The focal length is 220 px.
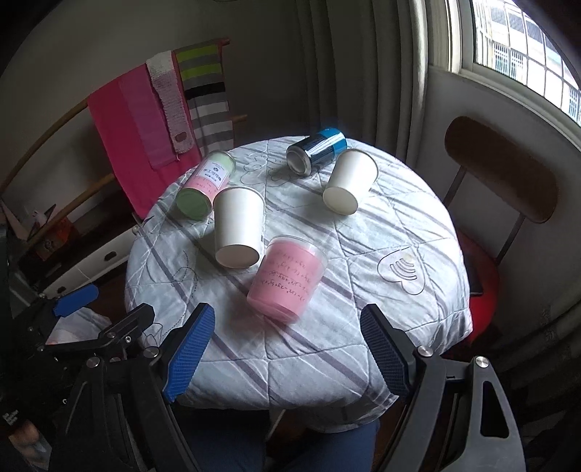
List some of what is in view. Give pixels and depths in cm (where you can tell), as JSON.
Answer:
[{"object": "white paper cup", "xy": [237, 226], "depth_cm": 24.7}, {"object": "pink translucent plastic cup", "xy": [287, 281], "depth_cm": 19.1}, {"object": "chair", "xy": [504, 170]}, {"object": "blue metal can", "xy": [315, 148], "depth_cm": 35.6}]

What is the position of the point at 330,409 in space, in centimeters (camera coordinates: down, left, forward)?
(22.0, -6.0, 24.4)

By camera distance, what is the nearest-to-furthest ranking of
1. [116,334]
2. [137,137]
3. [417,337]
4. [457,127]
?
[116,334]
[417,337]
[457,127]
[137,137]

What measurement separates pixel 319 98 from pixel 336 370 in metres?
1.242

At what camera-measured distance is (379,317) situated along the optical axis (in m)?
0.098

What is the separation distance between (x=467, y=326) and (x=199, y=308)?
1.305ft

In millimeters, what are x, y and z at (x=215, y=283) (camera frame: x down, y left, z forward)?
(43, 86, 261)

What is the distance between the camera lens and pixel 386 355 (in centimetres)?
8.2

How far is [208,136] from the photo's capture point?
3.195 ft

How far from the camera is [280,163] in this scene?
0.430 meters

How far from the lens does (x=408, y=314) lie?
0.202m

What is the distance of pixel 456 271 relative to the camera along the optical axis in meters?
0.232

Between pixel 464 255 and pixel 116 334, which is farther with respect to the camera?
pixel 464 255

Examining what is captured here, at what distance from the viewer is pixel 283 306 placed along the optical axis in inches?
7.22

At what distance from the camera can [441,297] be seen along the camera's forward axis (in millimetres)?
209

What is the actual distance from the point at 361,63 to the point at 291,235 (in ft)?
3.064

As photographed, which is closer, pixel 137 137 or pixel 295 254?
pixel 295 254

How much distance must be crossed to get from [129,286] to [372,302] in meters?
0.334
